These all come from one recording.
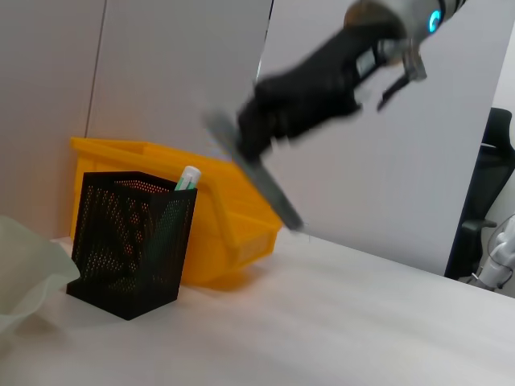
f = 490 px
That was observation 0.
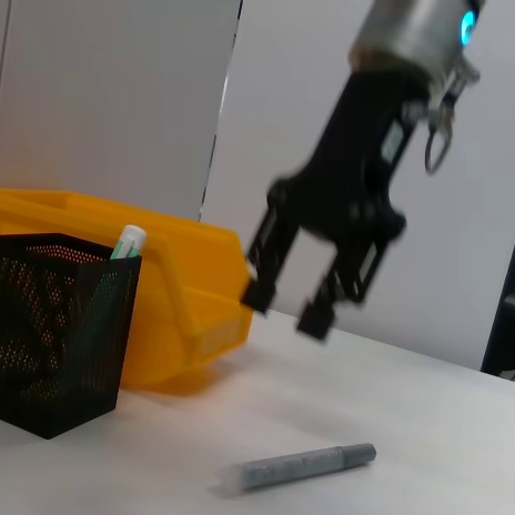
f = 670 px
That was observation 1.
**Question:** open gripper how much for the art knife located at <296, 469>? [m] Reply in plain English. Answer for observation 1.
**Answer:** Probably around 0.016 meters.

